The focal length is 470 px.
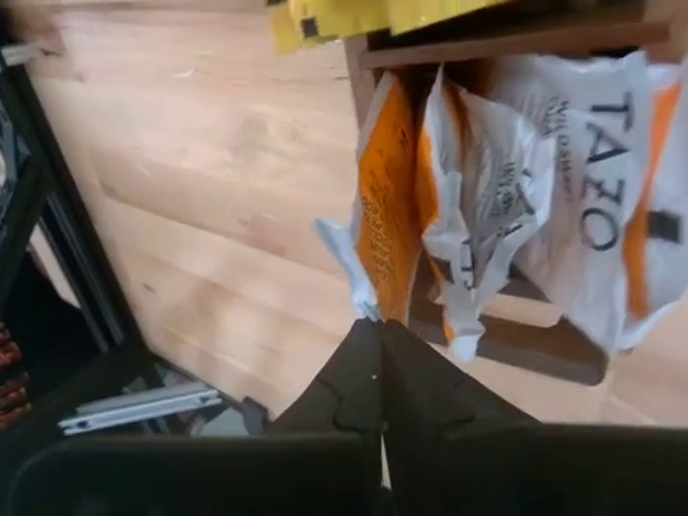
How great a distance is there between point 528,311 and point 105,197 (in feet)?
1.097

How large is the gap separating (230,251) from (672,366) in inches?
9.68

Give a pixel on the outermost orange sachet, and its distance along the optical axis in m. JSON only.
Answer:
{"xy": [383, 215], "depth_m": 0.117}

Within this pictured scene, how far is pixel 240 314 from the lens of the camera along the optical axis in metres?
0.347

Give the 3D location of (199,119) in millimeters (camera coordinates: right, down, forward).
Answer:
(-81, -77, 258)

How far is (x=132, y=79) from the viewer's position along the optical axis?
0.273 m

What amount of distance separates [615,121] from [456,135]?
0.140 ft

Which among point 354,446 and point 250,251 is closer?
point 354,446

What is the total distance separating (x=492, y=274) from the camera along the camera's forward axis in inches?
4.91

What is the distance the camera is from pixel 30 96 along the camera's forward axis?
0.349 meters

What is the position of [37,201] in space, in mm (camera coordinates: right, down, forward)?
(-250, -46, 371)

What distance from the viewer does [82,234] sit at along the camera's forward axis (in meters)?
0.412

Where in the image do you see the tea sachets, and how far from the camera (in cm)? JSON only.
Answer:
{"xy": [531, 171], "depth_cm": 11.3}

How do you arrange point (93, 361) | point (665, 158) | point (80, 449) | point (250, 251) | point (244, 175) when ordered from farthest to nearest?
point (93, 361)
point (250, 251)
point (244, 175)
point (665, 158)
point (80, 449)

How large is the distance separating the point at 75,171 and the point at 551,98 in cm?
38.9

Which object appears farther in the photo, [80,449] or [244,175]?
[244,175]

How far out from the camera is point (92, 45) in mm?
278

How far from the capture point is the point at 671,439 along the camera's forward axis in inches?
1.41

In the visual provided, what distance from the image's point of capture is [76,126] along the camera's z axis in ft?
1.119
